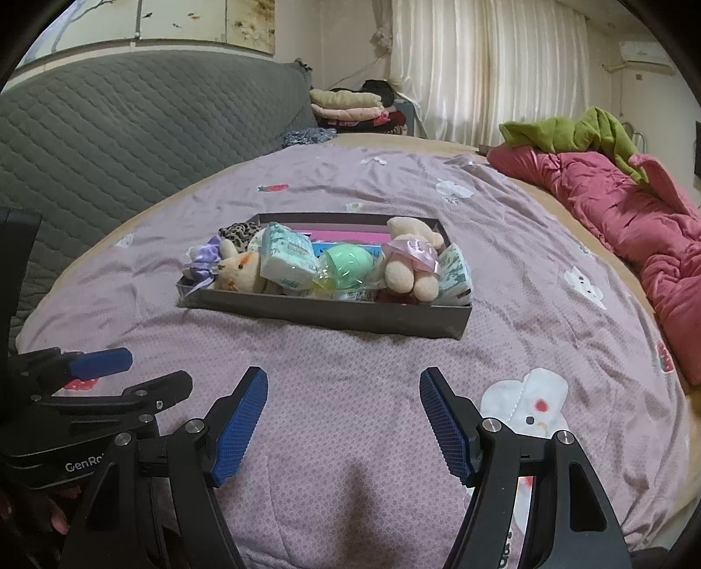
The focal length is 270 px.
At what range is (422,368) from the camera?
0.212 metres

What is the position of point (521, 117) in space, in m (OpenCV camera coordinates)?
(1.750, -1.822, 1.800)

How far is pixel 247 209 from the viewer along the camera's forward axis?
0.504m

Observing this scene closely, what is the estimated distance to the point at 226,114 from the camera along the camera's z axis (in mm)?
810

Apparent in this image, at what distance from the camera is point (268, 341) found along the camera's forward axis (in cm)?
23.9

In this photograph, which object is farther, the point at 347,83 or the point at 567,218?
the point at 347,83

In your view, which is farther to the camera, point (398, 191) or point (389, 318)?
point (398, 191)

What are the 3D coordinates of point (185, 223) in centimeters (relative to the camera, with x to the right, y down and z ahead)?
(-32.2, -15.3, 46.1)

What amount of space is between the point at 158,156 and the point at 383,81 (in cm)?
243.0

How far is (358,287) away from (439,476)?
0.553ft

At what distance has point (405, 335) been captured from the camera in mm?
238

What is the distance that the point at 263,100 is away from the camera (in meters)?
1.012

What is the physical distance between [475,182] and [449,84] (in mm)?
2244

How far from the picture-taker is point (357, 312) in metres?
0.230

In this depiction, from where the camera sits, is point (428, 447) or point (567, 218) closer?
point (428, 447)

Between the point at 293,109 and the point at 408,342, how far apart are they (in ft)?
5.243

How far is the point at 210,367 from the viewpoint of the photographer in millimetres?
215
